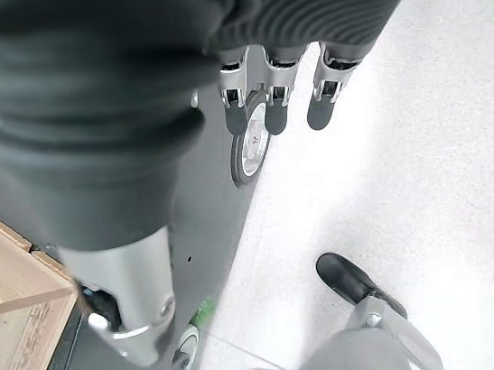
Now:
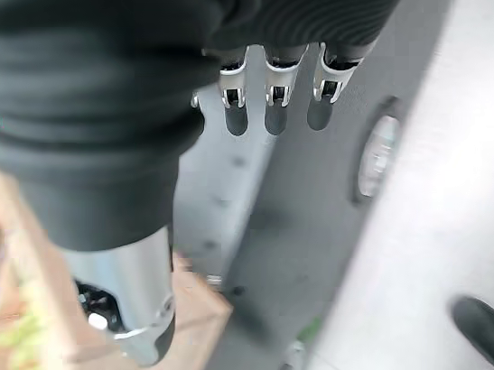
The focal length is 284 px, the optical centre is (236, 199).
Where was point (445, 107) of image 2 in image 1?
[301, 94]
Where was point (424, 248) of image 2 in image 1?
[294, 216]
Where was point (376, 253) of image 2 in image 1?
[257, 226]
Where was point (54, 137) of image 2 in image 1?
on the gripper
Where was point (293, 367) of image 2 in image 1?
[188, 354]
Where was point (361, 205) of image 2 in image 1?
[241, 182]
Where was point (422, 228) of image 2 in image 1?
[291, 199]
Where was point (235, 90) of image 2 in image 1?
on the gripper
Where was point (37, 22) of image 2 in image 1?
on the gripper
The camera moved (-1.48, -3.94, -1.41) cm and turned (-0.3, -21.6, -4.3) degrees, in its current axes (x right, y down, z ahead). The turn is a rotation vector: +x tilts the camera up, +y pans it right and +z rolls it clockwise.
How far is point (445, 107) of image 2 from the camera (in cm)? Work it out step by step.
Match in image 1: (301, 94)
Lens distortion: small
Without the rotation = (301, 94) rotated by (0.3, 21.6, 4.3) degrees = (442, 83)
Disparity in y = 83 − 107 = -24 px
Pixels from centre = 83 − 199 = -116 px
Depth = (focal length × move down − pixels from centre × move ahead) / disparity = (284 × (-3.94) − (-116) × (-1.41)) / (-24) = (-1118.96 − 163.56) / (-24) = -1282.52 / (-24) = 53.4 cm
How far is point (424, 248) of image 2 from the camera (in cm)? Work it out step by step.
Match in image 1: (294, 216)
Lens distortion: small
Without the rotation = (294, 216) rotated by (0.3, 21.6, 4.3) degrees = (419, 227)
Disparity in y = 227 − 248 = -21 px
Pixels from centre = 227 − 199 = 28 px
Depth = (focal length × move down − pixels from centre × move ahead) / disparity = (284 × (-3.94) − 28 × (-1.41)) / (-21) = (-1118.96 − (-39.48)) / (-21) = -1079.48 / (-21) = 51.4 cm
